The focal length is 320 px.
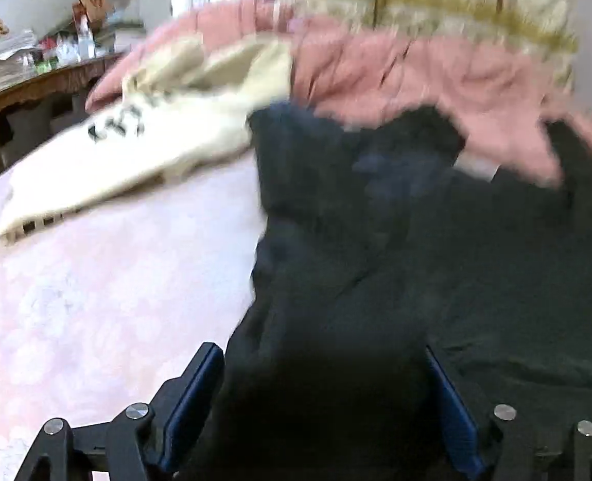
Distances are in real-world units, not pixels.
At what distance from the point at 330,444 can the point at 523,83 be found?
2.639 feet

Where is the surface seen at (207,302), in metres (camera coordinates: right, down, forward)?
(-0.058, 0.039, 0.197)

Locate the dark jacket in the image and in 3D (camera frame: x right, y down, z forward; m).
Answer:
[500, 281], at (0.134, 0.025, 0.175)

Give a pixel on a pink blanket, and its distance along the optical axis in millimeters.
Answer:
(422, 74), 544 millimeters

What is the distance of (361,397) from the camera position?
113 mm

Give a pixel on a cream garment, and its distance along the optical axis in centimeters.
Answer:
[154,147], 34.1 centimeters

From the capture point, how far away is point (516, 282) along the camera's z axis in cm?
17.4

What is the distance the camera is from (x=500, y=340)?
0.458 ft

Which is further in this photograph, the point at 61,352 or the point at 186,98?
the point at 186,98

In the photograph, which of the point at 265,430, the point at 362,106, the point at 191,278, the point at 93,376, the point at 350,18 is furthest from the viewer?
the point at 350,18

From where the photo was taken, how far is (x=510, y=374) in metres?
0.122

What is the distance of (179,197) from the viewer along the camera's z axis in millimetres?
317

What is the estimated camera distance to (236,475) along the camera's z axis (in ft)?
0.312

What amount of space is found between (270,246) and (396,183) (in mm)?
117

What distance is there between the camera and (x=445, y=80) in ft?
1.817

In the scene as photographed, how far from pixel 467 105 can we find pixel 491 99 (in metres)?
0.076

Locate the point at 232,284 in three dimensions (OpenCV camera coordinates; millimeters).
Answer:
(-43, 29, 211)

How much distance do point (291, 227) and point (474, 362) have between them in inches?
5.34

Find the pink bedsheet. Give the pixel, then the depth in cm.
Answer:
(62, 311), 18.3 cm

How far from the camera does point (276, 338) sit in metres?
0.136

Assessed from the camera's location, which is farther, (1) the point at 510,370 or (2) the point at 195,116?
(2) the point at 195,116
